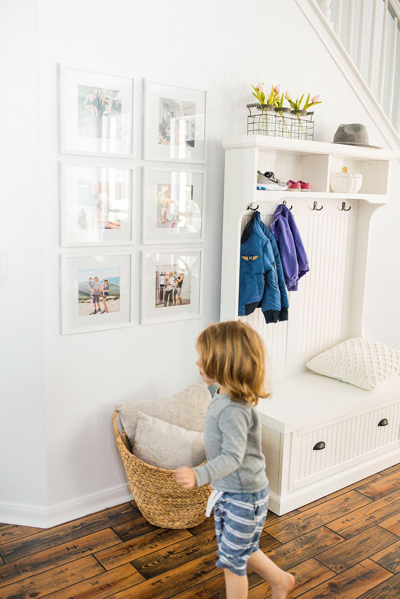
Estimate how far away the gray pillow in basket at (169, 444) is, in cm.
221.9
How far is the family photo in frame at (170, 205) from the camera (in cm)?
244.3
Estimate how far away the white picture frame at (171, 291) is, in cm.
250.0
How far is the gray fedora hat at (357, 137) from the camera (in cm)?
278.5
